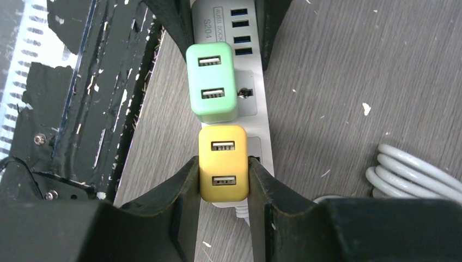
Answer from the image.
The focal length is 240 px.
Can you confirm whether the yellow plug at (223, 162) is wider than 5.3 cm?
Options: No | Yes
No
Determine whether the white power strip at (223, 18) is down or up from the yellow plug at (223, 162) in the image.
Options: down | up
up
